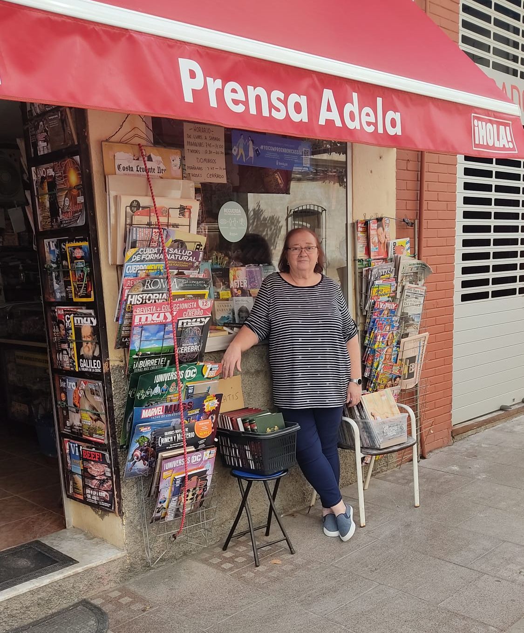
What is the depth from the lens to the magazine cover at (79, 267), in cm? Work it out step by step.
Edge pixels: (76, 241), (85, 302)
Physical size parallel to the image plane ≈ 33.9 cm
Size in the image = √((85 - 76)² + (302 - 241)²) = 62 px
Focal length ≈ 640 px
Depth = focal length × physical size / size in the image = 640 × 33.9 / 62 = 349.9 cm
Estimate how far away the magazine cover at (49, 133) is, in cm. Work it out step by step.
Edge pixels: (40, 104), (40, 156)
Physical size parallel to the image plane ≈ 28.6 cm
Size in the image = 156 - 104 = 52 px
Depth = focal length × physical size / size in the image = 640 × 28.6 / 52 = 352.0 cm
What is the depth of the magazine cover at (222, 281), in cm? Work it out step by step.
Edge pixels: (220, 267), (222, 299)
Physical size parallel to the image plane ≈ 21.2 cm
Size in the image = √((222 - 220)² + (299 - 267)²) = 32 px
Depth = focal length × physical size / size in the image = 640 × 21.2 / 32 = 424.0 cm
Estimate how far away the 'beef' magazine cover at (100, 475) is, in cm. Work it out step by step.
Edge pixels: (96, 449), (100, 508)
Physical size parallel to the image plane ≈ 34.2 cm
Size in the image = √((100 - 96)² + (508 - 449)²) = 59 px
Depth = focal length × physical size / size in the image = 640 × 34.2 / 59 = 371.0 cm
